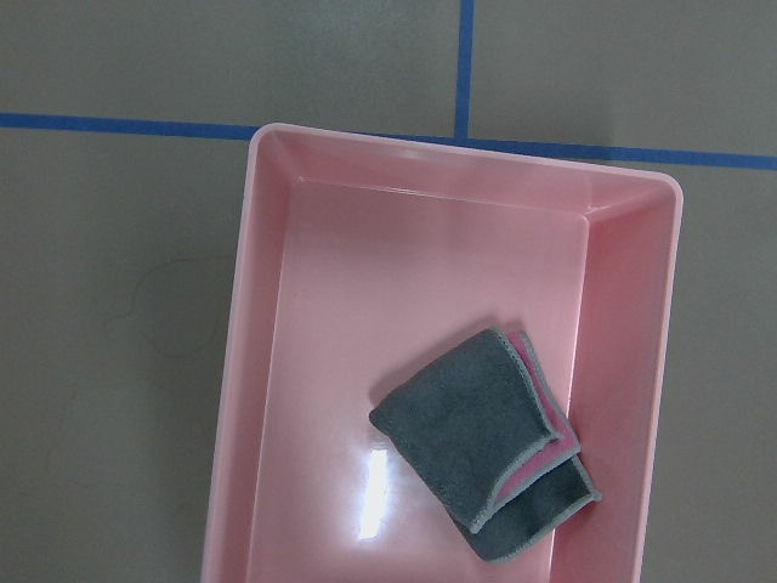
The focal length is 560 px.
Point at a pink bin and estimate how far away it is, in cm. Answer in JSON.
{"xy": [625, 366], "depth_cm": 35.6}
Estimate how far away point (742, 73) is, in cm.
42.6
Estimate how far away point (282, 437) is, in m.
0.408
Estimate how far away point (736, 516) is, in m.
0.430
